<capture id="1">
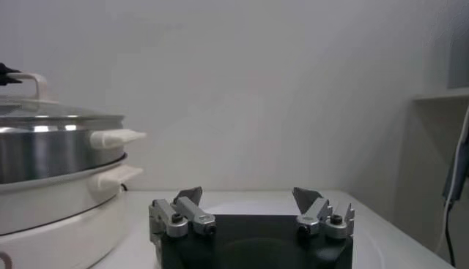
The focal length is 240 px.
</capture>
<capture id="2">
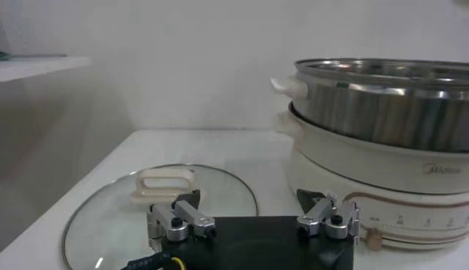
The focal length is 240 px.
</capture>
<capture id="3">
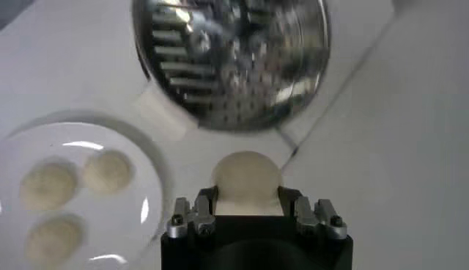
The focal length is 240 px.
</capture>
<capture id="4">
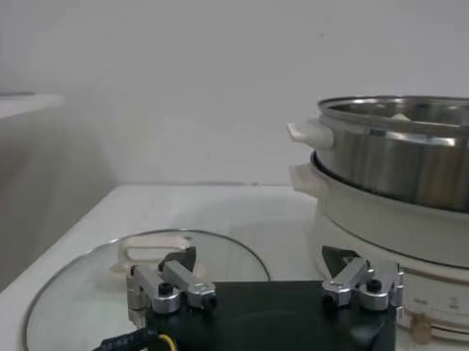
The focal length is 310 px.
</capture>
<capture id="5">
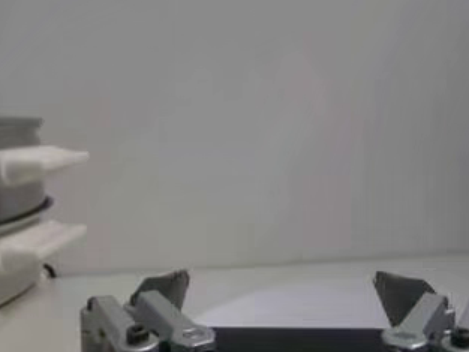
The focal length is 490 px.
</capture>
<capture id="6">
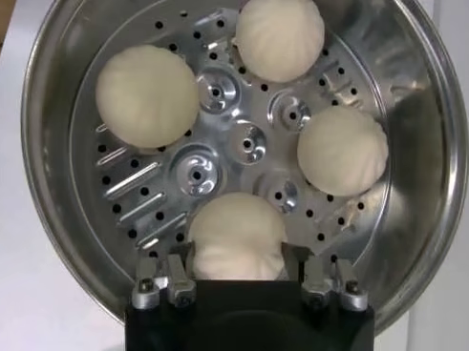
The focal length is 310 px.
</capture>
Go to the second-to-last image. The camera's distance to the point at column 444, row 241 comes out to 685 millimeters.
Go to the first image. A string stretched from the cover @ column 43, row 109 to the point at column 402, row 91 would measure 825 millimeters.
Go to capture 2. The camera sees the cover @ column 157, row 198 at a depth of 368 millimeters.
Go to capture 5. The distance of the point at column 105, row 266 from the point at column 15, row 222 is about 365 millimeters.
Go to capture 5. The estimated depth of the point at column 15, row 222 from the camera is 356 millimeters.
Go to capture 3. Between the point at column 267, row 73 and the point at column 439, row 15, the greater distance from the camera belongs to the point at column 439, row 15.
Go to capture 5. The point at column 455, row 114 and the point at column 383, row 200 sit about 153 millimeters from each other.
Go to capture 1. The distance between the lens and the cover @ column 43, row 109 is 303 millimeters.
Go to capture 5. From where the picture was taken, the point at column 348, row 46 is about 650 millimeters away.
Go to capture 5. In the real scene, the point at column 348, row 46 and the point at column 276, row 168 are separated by 191 millimeters, point to point.
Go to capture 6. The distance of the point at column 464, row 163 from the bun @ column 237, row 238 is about 168 millimeters.
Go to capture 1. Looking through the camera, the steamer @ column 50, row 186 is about 288 millimeters away.
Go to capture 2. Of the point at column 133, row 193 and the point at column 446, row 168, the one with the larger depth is the point at column 133, row 193.
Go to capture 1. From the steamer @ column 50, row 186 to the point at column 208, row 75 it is 469 millimeters.
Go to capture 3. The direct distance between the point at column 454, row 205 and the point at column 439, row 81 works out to 452 millimeters.
